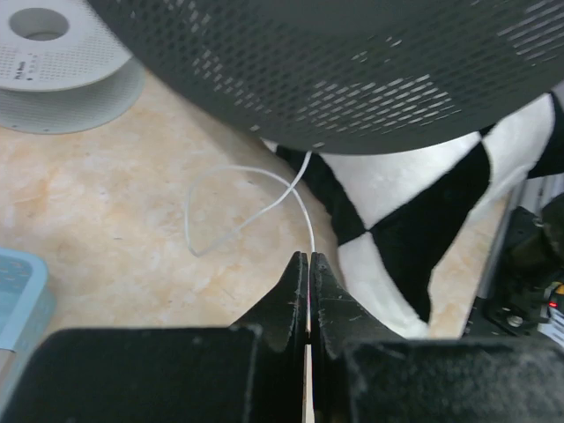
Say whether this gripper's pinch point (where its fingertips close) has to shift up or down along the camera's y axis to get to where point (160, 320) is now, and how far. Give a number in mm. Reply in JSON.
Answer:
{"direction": "down", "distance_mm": 82}

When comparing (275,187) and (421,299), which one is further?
(275,187)

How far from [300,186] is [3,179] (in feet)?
1.018

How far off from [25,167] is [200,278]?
0.709 ft

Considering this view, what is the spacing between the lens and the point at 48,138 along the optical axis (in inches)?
17.08

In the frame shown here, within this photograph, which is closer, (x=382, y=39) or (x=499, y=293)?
(x=382, y=39)

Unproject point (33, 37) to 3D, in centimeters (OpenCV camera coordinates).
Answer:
(-27.8, -19.5, 44.5)

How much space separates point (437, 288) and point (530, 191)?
259mm

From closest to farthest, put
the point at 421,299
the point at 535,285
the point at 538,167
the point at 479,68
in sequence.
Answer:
1. the point at 479,68
2. the point at 421,299
3. the point at 535,285
4. the point at 538,167

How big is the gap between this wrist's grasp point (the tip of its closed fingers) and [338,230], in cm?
26.2

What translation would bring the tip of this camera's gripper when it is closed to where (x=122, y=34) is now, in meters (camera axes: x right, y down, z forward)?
(-0.073, -0.088, 0.003)

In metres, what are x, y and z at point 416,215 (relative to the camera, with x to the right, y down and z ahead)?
(0.122, 0.004, 0.338)

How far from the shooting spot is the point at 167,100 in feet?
1.633

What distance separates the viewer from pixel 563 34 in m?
0.115

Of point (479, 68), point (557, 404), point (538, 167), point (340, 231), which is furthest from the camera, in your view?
point (538, 167)

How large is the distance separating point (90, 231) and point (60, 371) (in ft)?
1.308

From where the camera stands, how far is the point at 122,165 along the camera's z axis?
437mm

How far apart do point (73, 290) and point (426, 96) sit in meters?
0.349

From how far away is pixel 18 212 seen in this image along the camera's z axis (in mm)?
386

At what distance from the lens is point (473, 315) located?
43.3 centimetres

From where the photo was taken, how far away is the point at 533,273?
439 millimetres

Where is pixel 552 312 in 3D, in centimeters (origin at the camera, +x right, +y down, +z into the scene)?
(34.4, 12.8, 45.5)

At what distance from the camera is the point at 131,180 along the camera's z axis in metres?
0.431

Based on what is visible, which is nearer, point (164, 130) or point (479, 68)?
point (479, 68)

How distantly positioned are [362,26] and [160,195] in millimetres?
342

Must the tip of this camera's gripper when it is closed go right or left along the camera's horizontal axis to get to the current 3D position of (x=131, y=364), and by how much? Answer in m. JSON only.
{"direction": "left", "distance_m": 0.024}

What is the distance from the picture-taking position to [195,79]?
160mm
